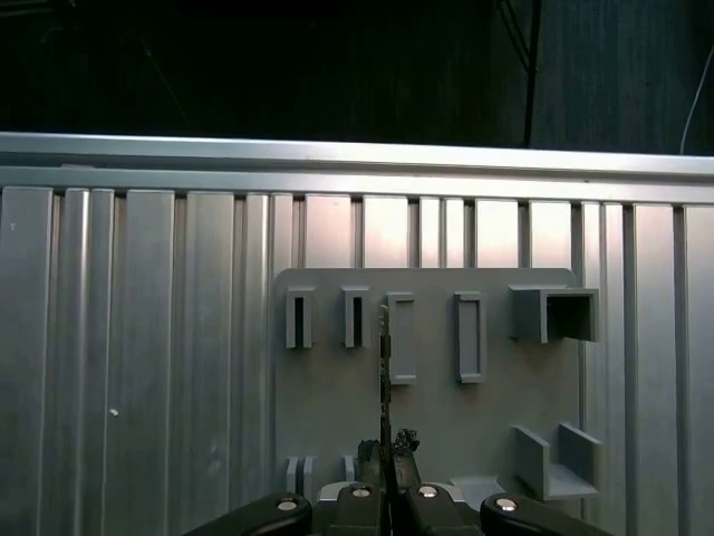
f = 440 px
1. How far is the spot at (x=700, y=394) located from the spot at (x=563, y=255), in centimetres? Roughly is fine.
Roughly 14 cm.
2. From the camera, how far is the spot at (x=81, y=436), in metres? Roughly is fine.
It's about 0.29 m away.
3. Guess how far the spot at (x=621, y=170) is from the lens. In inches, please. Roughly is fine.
It's roughly 13 in from the lens.
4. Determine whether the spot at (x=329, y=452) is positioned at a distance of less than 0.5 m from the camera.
yes
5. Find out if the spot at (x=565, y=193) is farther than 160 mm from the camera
yes
